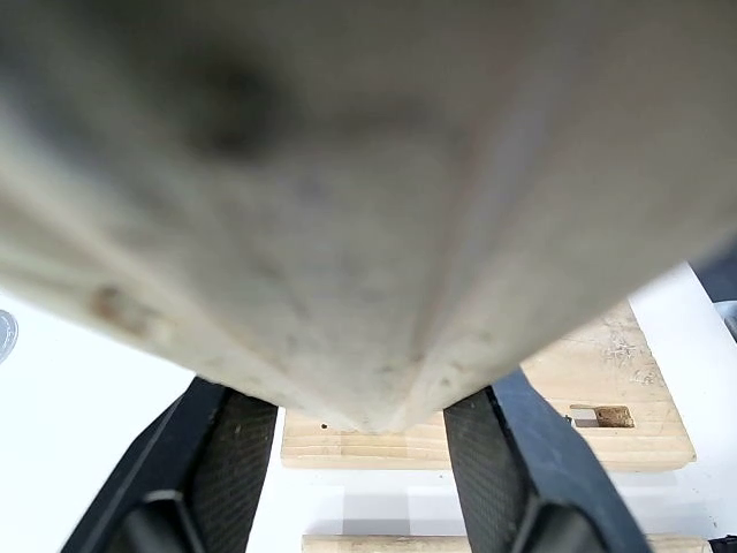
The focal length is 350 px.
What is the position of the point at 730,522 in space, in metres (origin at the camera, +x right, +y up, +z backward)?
(0.226, -0.137, -0.210)

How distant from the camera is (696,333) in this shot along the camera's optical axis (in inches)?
11.13

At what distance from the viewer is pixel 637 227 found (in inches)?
1.42

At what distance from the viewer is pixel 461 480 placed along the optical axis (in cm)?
7.6

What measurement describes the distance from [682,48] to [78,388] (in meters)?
0.29

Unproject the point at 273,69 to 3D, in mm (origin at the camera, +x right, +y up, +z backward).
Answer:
(-7, 18, -27)

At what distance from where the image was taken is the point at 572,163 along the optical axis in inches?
1.20

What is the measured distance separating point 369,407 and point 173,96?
0.06 m

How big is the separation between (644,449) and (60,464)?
0.32 meters

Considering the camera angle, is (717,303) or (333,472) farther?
(717,303)

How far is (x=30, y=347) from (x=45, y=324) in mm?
18

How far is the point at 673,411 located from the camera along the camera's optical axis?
7.56 inches

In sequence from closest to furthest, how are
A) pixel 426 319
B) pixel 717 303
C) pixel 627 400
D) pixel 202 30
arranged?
pixel 202 30 → pixel 426 319 → pixel 627 400 → pixel 717 303

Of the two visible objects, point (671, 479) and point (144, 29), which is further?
point (671, 479)

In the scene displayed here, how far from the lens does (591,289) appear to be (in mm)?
44

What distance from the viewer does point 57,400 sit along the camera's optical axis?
8.52 inches

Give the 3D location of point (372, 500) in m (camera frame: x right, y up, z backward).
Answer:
(0.002, -0.114, -0.201)

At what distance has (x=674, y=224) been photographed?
0.04 metres

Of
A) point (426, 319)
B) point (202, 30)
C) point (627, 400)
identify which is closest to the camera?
point (202, 30)

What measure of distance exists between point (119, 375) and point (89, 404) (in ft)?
0.07

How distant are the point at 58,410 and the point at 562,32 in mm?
291

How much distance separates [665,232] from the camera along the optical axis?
0.04 metres
